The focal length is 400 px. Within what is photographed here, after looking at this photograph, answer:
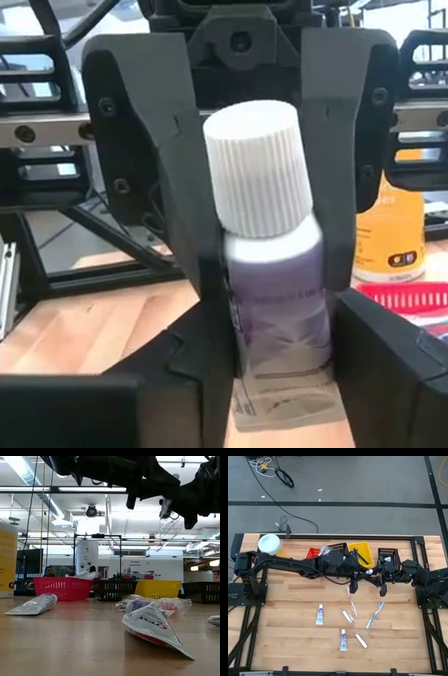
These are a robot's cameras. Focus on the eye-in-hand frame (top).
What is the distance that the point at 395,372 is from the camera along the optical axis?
0.067 m

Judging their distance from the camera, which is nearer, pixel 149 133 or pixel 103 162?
pixel 149 133

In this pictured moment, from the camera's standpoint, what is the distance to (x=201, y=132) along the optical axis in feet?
0.324

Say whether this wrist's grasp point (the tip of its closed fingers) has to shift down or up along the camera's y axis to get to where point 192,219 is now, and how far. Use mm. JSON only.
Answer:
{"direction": "up", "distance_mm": 20}

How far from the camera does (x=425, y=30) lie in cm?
12.5

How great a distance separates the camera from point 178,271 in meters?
0.669

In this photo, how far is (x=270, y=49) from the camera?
136 millimetres

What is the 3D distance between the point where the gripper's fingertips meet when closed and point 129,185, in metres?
0.063

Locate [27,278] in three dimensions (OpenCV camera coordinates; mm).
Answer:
(-317, 90, 680)

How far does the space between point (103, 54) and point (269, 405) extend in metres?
0.100

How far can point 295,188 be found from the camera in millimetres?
69

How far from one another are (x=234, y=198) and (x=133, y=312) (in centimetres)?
56.0

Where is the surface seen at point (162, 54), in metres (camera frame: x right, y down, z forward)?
(-0.017, -0.047, 0.113)

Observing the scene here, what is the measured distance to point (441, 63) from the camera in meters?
0.134

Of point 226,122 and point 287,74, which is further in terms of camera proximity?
point 287,74

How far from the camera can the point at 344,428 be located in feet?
1.079

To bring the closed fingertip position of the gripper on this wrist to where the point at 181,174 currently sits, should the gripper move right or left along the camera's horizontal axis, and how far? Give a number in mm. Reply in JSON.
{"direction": "left", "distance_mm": 27}

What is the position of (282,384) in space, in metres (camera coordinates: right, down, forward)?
(0.013, 0.036, 0.088)

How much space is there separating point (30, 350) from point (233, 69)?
53.2 centimetres

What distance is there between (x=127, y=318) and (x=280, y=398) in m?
0.523

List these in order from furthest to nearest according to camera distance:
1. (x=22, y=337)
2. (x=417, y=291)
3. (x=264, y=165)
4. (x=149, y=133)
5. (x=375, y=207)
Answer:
(x=22, y=337)
(x=375, y=207)
(x=417, y=291)
(x=149, y=133)
(x=264, y=165)

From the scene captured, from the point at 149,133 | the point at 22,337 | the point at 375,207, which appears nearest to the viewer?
the point at 149,133

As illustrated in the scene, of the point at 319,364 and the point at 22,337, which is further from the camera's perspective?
the point at 22,337

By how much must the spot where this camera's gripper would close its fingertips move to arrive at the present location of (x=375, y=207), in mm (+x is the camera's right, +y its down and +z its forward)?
(177, -41, 401)

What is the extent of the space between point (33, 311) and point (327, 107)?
0.669 metres

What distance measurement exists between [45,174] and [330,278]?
0.124 m

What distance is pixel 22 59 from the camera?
0.459 feet
